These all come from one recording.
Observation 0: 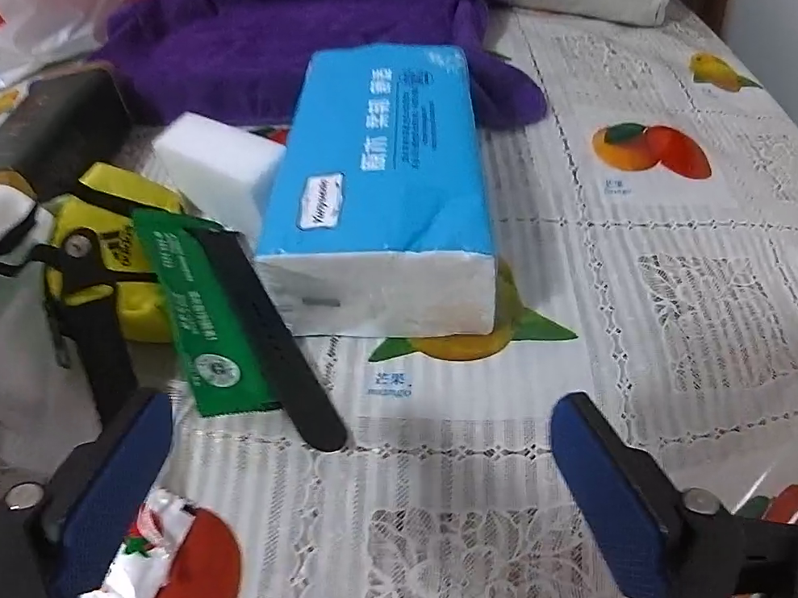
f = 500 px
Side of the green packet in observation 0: left.
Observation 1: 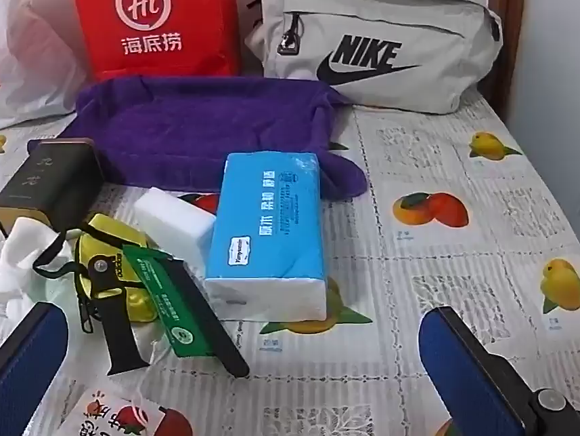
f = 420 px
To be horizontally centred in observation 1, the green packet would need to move right.
